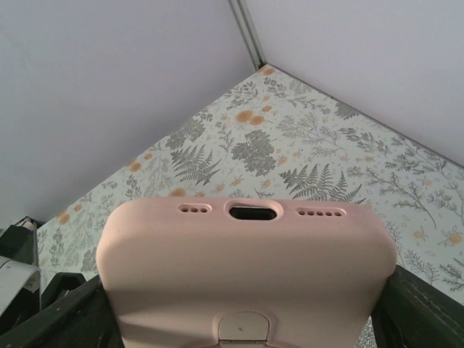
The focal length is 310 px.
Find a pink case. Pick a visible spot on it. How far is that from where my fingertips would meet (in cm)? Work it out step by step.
Where the fingertips would meet: pixel (248, 287), depth ~ 9.5 cm
Pink case: pixel (218, 280), depth ~ 7.9 cm
Ahead = object depth - fingertip depth = 7.9 - 9.5 = -1.6 cm
Right of the fingertips ~ -0.8 cm
Down from the fingertips ~ -0.7 cm
Straight-line distance = sqrt(ahead**2 + right**2 + down**2) = sqrt((-1.6)**2 + (-0.8)**2 + (-0.7)**2) = 1.9 cm
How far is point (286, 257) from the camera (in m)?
0.077
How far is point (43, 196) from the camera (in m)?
0.779
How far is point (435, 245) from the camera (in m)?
0.406
